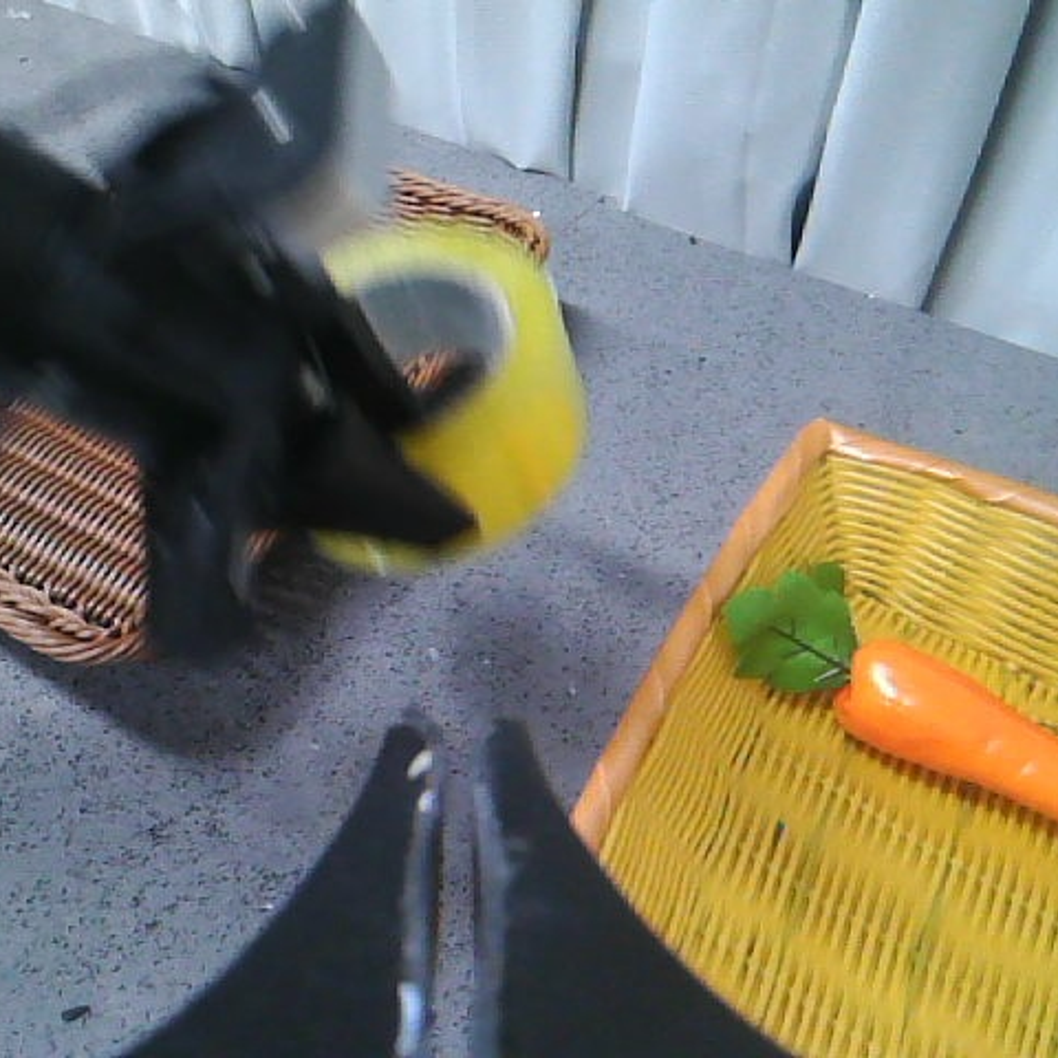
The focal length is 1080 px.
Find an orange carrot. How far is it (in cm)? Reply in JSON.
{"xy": [907, 704], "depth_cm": 39.2}
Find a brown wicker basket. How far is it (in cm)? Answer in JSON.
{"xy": [45, 563], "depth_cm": 47.8}
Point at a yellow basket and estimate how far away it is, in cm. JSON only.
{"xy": [871, 904], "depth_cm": 37.7}
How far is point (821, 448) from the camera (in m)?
0.454
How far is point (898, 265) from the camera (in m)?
0.612
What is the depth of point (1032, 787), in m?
0.379
